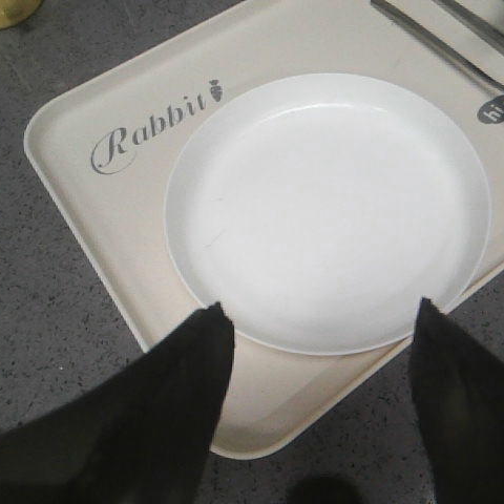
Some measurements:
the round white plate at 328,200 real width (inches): 7.1
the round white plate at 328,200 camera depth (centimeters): 31.1
